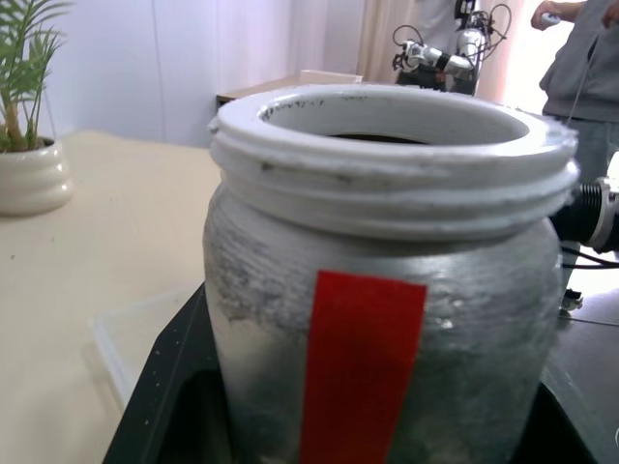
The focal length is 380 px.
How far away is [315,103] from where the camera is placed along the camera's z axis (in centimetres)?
6.8

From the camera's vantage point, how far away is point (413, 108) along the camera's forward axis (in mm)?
68

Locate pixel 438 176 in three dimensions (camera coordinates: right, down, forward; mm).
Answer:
(17, -8, 51)

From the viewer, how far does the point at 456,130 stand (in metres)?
0.066

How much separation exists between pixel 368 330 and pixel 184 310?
36mm

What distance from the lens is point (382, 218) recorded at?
0.055m

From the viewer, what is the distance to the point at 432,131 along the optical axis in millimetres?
69

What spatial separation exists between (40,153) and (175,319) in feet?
1.573

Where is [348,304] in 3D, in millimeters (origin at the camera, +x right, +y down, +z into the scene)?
(6, 10, 56)

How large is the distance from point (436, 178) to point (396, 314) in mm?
20

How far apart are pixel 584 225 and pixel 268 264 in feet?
1.163

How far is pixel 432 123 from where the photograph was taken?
0.068 m

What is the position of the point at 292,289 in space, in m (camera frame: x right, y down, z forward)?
(-0.003, 0.008, 0.058)

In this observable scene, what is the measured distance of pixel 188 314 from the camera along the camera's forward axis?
71 millimetres

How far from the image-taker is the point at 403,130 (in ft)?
0.232

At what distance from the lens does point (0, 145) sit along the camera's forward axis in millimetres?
432

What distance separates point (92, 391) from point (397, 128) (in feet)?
0.835
